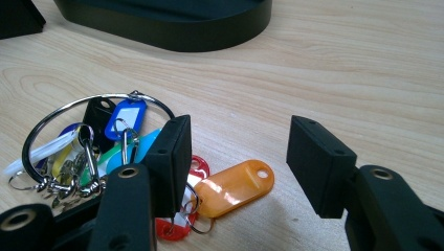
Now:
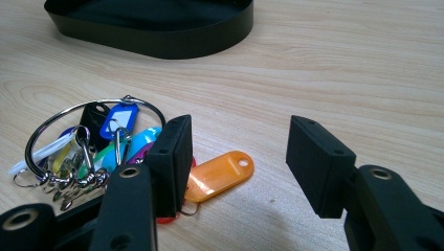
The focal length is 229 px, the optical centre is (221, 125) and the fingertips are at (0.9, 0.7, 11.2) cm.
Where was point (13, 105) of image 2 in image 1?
[11, 95]
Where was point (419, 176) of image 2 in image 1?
out of view
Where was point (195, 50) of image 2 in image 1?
[208, 43]
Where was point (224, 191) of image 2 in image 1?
[242, 206]
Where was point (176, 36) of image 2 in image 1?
[189, 27]
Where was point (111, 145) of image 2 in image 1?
[117, 147]
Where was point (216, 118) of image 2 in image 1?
[231, 121]
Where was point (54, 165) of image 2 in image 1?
[53, 167]
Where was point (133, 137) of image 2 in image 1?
[141, 139]
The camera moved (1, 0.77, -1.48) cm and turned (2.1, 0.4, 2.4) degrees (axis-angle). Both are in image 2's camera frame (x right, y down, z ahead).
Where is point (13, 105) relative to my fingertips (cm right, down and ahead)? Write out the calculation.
Match in image 1: (11, 95)
Lens distortion: small
Without the rotation = (11, 95) rotated by (-2.1, -0.4, -2.4) degrees = (8, 112)
Shift in y = 112 - 105 = 7 px, too small to triangulate
Estimated depth: about 20.8 cm
Right of the camera: about -19.2 cm
Down from the camera: about -1.9 cm
Offset = (right, down, depth) - fingertips = (-19.2, -1.9, 20.8) - (0.9, 0.7, 11.2) = (-20.1, -2.6, 9.6) cm
Between the fingers? no
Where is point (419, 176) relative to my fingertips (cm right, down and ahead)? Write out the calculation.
Match in image 1: out of view, so can't triangulate
Estimated depth: about 13.0 cm
Right of the camera: about 11.4 cm
Down from the camera: about 2.9 cm
Offset = (right, down, depth) - fingertips = (11.4, 2.9, 13.0) - (0.9, 0.7, 11.2) = (10.5, 2.2, 1.8) cm
Between the fingers? no
